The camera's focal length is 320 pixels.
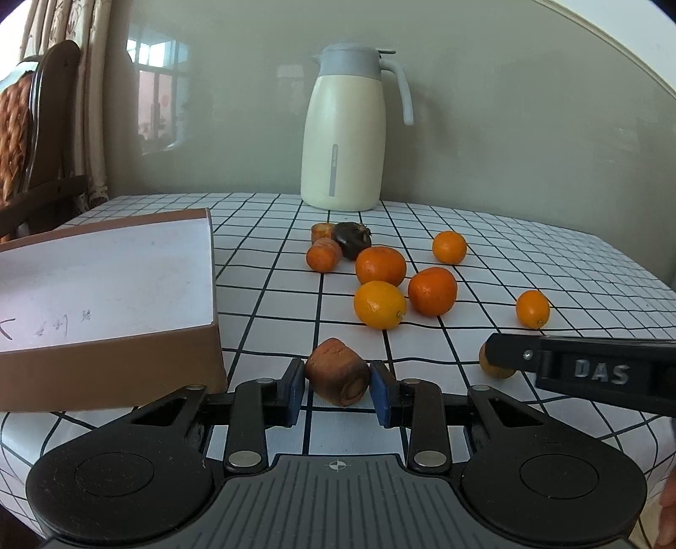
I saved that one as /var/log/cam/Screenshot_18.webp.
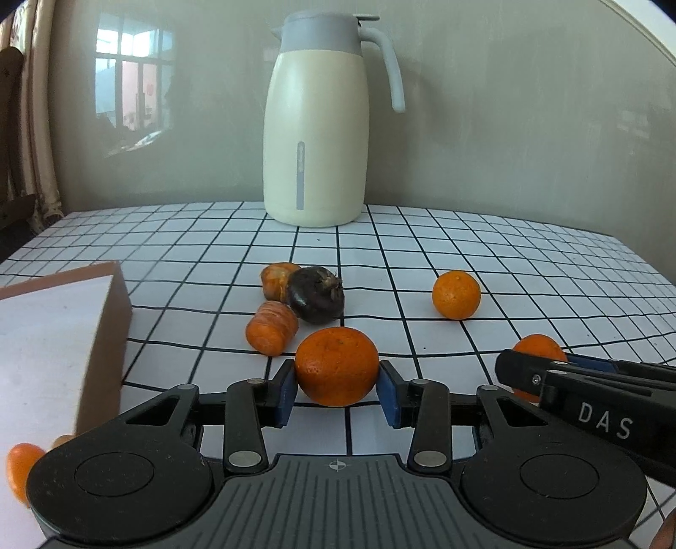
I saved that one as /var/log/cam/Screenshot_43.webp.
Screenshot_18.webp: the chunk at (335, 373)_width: 3 centimeters.
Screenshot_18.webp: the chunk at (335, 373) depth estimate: 13 centimeters.
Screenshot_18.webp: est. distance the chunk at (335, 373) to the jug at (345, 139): 38 centimeters.
